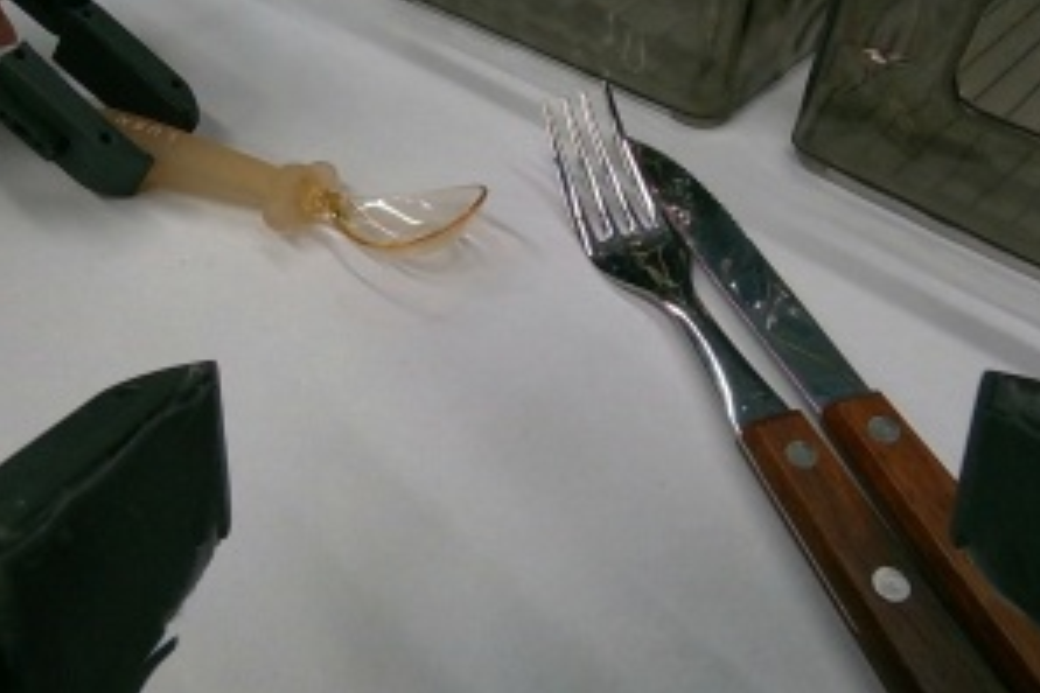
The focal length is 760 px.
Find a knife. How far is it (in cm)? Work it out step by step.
Position in the image: (894, 463)
Edges: (834, 443), (891, 402)
Apparent size = √((891 − 834)² + (443 − 402)²) = 70 px
Actual size ≈ 1.4 cm
Depth = focal length × actual size ÷ apparent size = 760 × 1.4 ÷ 70 = 15.2 cm
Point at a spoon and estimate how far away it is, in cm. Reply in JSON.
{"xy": [295, 190], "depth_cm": 19.7}
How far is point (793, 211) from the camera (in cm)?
19.9
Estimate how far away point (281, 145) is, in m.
0.228
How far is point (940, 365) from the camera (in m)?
0.164
